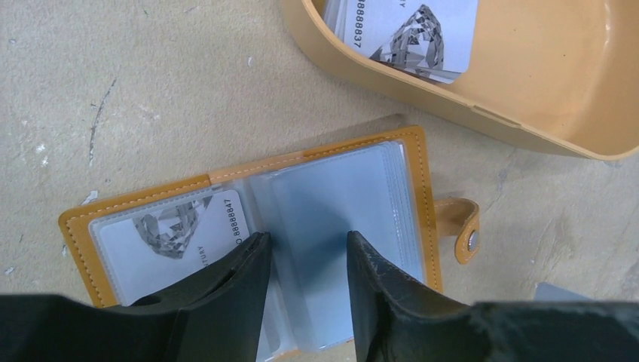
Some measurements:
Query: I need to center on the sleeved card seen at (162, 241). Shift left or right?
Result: Left.
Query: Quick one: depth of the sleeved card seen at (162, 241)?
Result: About 133 mm.
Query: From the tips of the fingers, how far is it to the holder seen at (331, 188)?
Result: About 26 mm.
